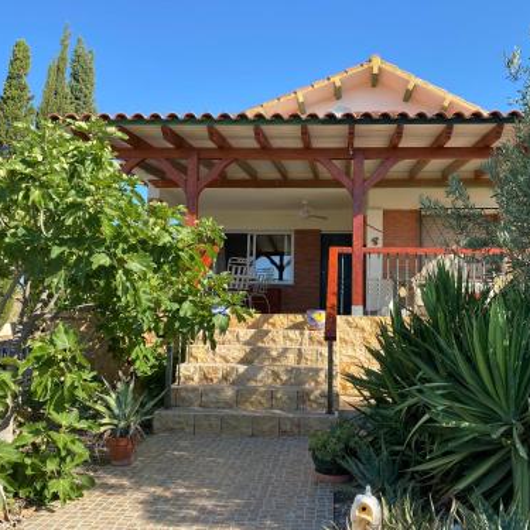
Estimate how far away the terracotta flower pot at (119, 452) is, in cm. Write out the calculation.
Opposite edges: (106, 449), (135, 449)
Physical size ≈ 27.3 cm
Apparent size = 135 - 106 = 29 px
Focal length ≈ 550 px
Depth = focal length × physical size / apparent size = 550 × 27.3 / 29 = 517.8 cm
